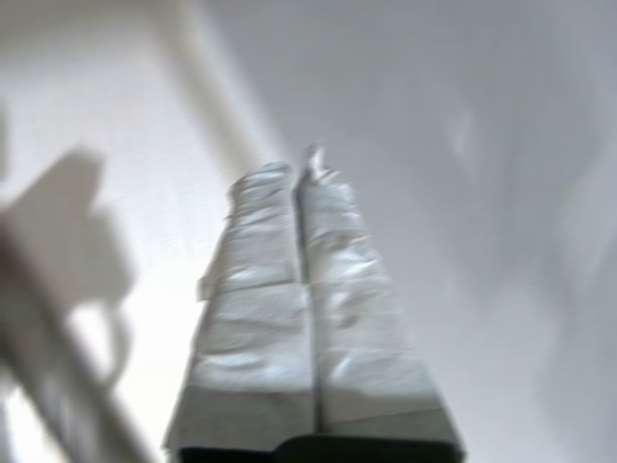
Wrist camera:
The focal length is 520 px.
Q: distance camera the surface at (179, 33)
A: 352 mm
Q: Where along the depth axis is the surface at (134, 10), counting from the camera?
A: 347 mm
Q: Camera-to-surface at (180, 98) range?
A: 356 mm
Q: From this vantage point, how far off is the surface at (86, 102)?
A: 327 mm
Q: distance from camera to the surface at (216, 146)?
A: 365 mm
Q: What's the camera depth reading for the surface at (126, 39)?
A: 345 mm
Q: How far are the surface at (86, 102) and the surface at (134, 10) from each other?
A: 76 mm
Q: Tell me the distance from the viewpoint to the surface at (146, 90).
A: 347 mm
